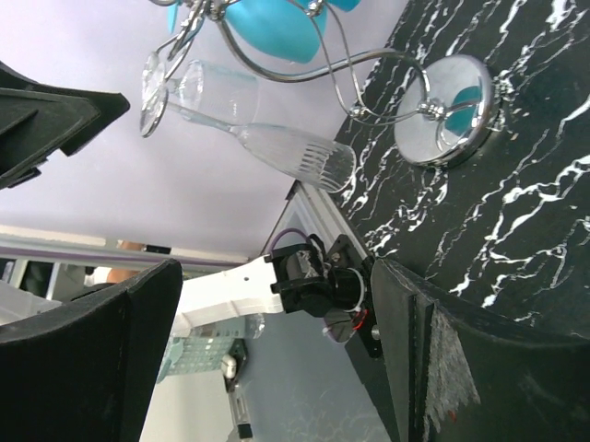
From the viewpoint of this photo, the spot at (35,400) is 6.2 cm away.
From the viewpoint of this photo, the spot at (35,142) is 23.2 cm away.
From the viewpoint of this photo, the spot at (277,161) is 34.9 cm away.
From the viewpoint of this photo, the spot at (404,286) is 11.0 cm away.
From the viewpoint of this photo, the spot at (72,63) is 51.9 cm away.
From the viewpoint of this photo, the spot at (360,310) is 52.7 cm away.
